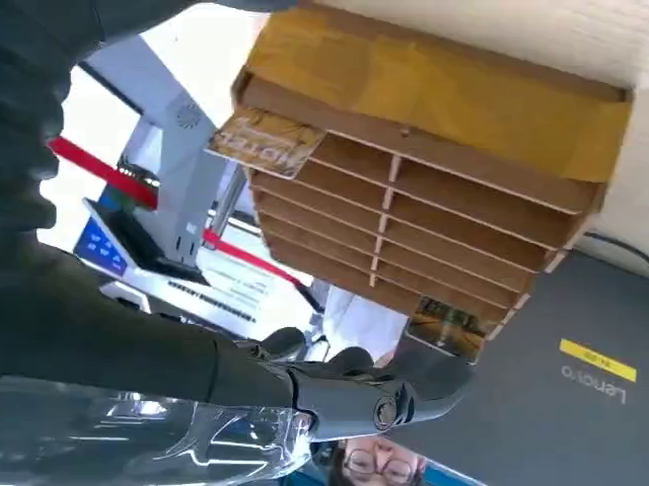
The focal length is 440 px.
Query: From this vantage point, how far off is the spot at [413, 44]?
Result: About 23.8 cm.
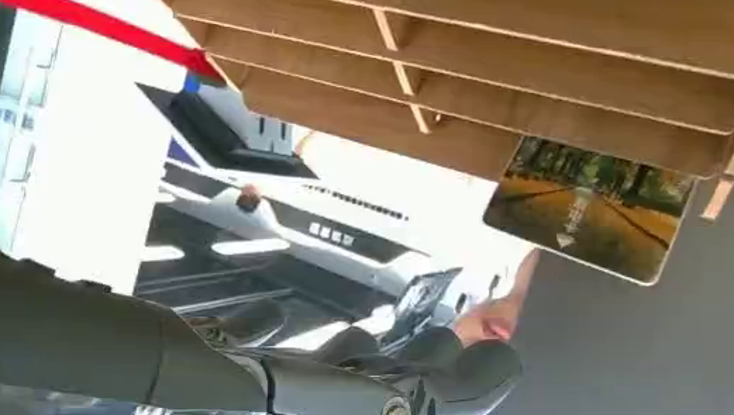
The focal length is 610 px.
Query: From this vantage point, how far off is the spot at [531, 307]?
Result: About 26.7 cm.
